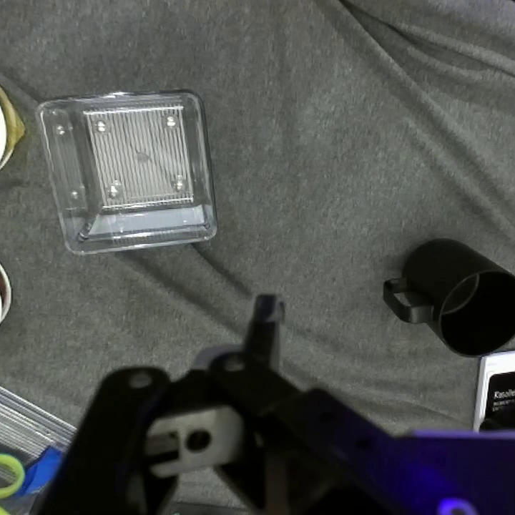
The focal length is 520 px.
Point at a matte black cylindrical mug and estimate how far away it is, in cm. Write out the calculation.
Location: (445, 276)
Endpoints: (435, 333), (483, 255)
Apparent size = √((483 - 435)² + (333 - 255)²) = 92 px
Physical size ≈ 8.3 cm
Depth = focal length · physical size / apparent size = 520 · 8.3 / 92 = 46.9 cm
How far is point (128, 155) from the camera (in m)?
0.43
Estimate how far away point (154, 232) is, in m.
0.41
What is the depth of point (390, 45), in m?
0.46
